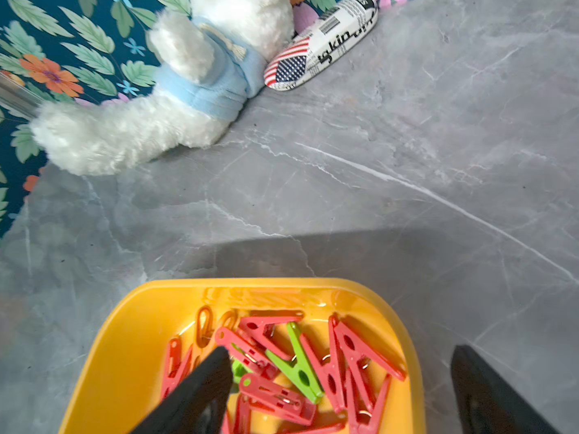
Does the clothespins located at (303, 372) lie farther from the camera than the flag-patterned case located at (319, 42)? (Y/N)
N

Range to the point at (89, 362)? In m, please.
Roughly 0.239 m.

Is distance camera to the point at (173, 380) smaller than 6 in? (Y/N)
N

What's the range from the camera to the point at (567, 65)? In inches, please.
Approximately 7.6 in.

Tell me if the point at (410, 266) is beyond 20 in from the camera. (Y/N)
N

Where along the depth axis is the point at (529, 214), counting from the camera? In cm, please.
Maybe 17.3 cm.

